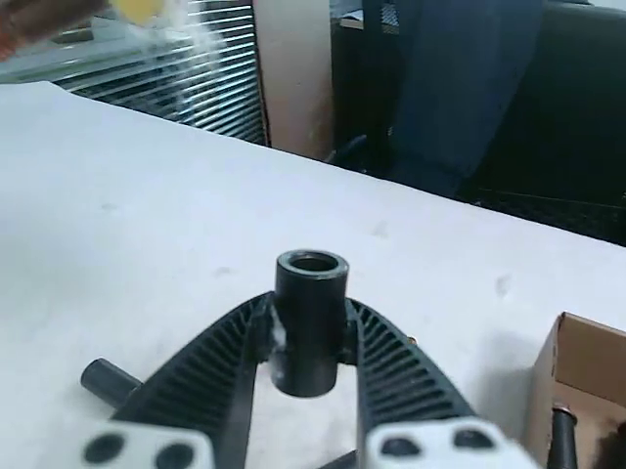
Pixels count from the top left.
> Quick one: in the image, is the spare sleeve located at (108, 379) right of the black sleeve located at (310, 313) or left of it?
left
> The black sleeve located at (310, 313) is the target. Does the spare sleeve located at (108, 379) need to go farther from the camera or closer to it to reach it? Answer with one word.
closer
